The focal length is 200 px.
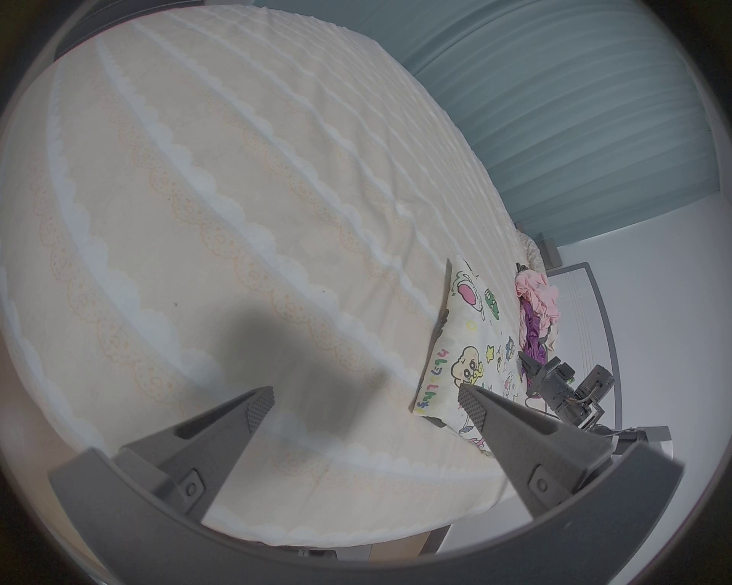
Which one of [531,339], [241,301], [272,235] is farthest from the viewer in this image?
[531,339]

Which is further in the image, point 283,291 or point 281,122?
point 281,122

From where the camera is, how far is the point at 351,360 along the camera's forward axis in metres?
0.136

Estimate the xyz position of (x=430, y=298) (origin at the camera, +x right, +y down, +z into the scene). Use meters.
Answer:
(0.074, 0.007, 0.216)

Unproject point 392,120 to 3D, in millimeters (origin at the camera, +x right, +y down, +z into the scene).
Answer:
(52, -317, 291)

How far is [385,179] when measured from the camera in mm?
216

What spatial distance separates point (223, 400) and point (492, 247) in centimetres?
59.0

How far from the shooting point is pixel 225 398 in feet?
0.267

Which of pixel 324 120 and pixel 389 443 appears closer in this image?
pixel 389 443

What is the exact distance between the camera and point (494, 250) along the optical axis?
18.62 inches

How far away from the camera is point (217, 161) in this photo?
102 mm

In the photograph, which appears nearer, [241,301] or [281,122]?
[241,301]

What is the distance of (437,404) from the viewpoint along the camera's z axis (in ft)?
0.486

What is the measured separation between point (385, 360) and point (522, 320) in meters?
0.631

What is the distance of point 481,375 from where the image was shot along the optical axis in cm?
17.5

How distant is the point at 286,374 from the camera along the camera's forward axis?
10.6 cm

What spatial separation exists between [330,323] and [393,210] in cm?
14.9

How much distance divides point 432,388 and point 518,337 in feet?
1.712

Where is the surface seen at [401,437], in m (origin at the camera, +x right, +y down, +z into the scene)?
(0.032, 0.125, 0.145)

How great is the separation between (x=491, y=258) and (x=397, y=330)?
40.3 centimetres

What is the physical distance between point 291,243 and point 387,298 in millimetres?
92

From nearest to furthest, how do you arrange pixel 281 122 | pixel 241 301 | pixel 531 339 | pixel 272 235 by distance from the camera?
pixel 241 301 → pixel 272 235 → pixel 281 122 → pixel 531 339

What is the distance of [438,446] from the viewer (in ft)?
0.565
